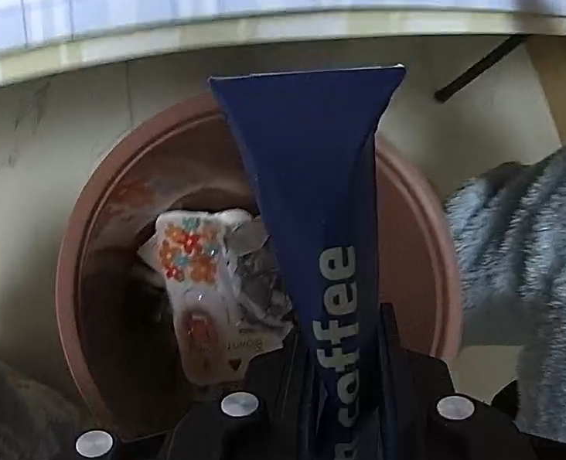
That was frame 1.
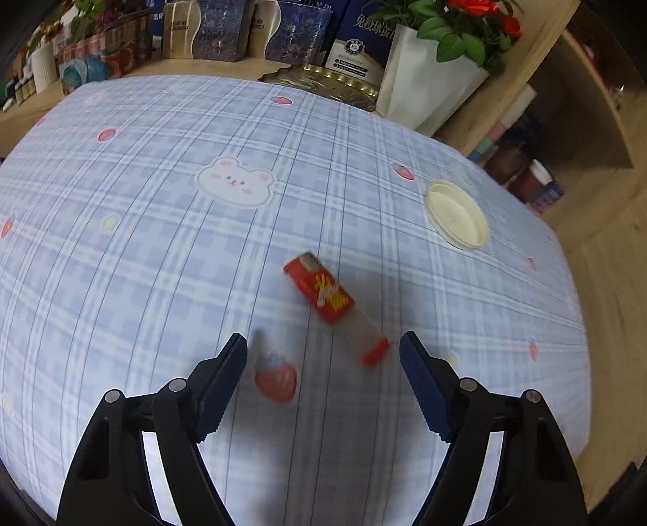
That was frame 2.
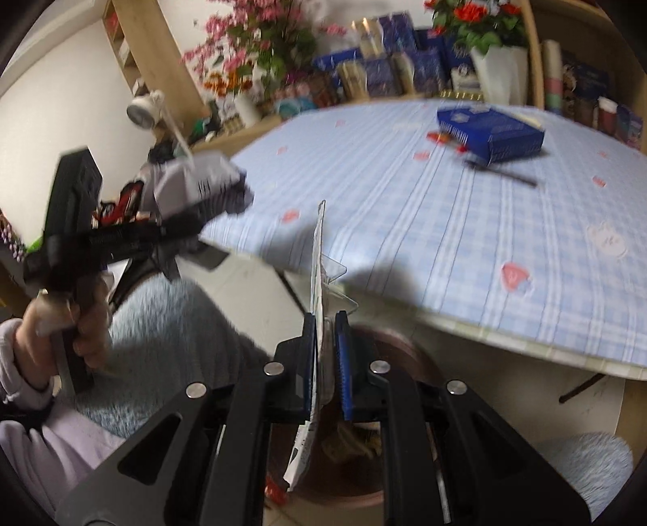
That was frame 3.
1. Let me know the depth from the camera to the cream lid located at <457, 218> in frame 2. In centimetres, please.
~25 centimeters
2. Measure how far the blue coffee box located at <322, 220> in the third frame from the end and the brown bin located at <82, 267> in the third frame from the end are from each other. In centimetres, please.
~22 centimeters
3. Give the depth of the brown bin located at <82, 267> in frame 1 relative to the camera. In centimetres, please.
~25 centimeters
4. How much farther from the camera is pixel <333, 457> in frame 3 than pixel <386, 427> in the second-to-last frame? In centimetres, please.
23 centimeters
